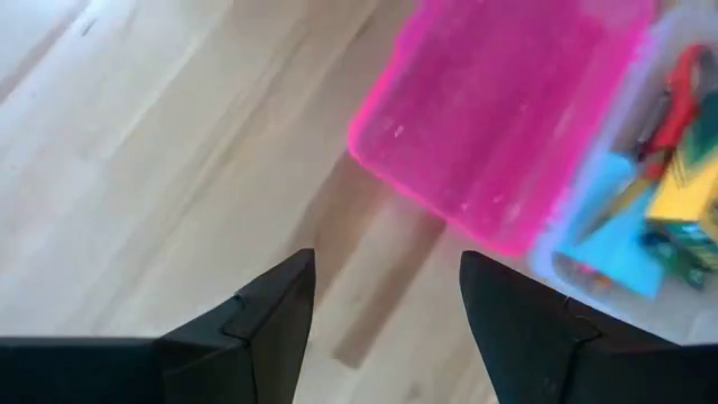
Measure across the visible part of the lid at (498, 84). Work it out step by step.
True size ≈ 16.3 cm
Endpoints: (403, 31), (594, 137)
Size in pixels = √((594 - 403)² + (137 - 31)²) = 218 px
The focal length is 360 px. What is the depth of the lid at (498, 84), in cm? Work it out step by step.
Depth = focal length · true size / size in pixels = 360 · 16.3 / 218 = 26.9 cm
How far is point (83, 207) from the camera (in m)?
0.249
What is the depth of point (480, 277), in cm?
9.1
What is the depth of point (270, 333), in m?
0.068
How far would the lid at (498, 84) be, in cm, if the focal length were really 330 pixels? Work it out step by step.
Depth = focal length · true size / size in pixels = 330 · 16.3 / 218 = 24.7 cm
